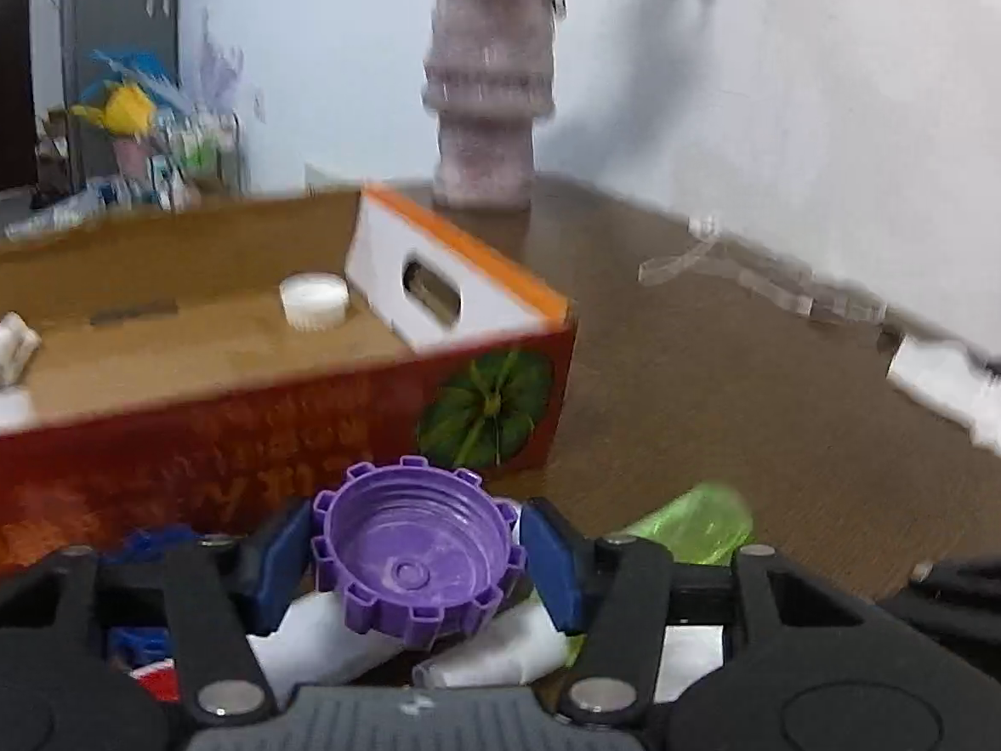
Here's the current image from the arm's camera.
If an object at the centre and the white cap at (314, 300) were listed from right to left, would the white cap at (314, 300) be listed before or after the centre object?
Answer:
after
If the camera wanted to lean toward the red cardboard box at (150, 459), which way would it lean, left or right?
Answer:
left
